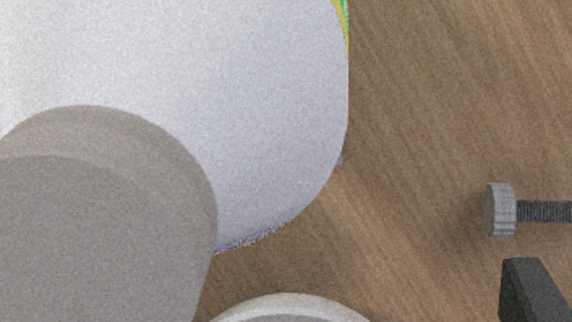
spatial distance the bottle at (180, 52) to the bolt at (527, 209): 17.6 centimeters
spatial distance pixel (397, 196) to pixel (495, 277): 5.2 centimeters
spatial distance pixel (509, 122) to pixel (436, 317): 8.7 centimeters
closer to camera (pixel (495, 277) vs the bottle at (180, 52)): the bottle at (180, 52)
distance camera to the bolt at (527, 209): 23.9 centimeters
pixel (436, 317) distance from lens: 27.8 centimeters
pixel (509, 122) distance from lens: 23.7 centimeters
camera depth of pixel (371, 305): 27.8 centimeters
